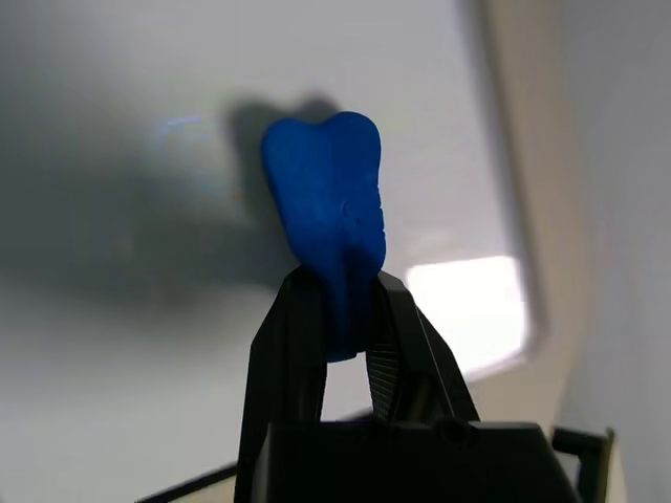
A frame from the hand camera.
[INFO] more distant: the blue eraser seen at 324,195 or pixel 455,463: the blue eraser seen at 324,195
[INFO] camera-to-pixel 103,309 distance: 5in
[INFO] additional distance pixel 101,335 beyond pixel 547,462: 3in
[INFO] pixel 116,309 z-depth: 6in
